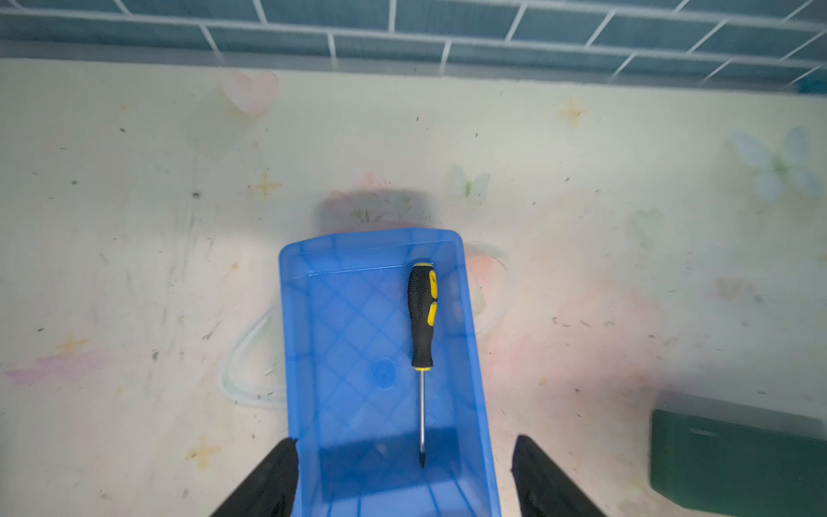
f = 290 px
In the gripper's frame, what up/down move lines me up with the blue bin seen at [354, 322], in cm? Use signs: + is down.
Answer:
7.0
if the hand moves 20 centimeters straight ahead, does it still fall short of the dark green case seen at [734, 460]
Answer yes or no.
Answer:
no
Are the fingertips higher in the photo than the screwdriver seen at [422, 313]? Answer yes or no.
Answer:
no
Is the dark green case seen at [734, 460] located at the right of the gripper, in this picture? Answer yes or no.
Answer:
yes
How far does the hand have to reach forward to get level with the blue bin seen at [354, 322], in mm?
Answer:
145
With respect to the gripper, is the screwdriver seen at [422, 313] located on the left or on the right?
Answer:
right
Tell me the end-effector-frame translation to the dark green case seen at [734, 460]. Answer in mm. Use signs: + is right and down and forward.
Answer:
(281, 163, 88)
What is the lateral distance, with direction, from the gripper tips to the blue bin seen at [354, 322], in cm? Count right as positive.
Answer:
-4.8
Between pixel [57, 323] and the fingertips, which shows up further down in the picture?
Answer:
the fingertips
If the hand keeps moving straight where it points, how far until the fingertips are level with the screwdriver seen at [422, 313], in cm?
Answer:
13.9
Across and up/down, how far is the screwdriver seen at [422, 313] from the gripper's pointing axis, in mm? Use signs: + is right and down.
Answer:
(12, 56)
